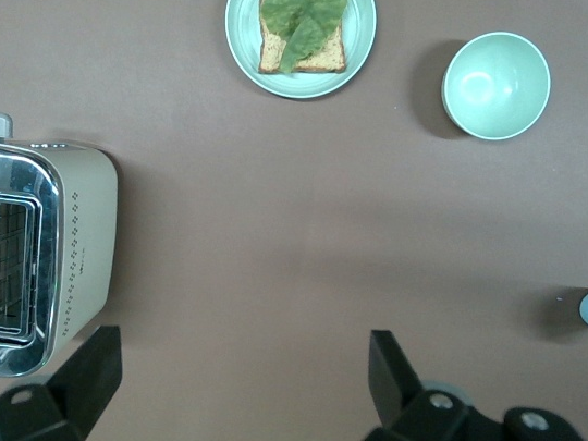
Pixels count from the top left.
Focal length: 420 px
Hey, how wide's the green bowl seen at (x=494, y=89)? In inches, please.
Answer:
About 5.2 in
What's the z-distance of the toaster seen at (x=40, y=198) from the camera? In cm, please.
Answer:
About 42.9 cm
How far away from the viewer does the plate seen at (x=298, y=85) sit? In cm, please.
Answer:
About 57.9 cm
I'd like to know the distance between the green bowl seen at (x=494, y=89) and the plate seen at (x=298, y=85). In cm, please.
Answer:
About 27.0 cm
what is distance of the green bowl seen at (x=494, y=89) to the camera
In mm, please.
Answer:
About 577 mm
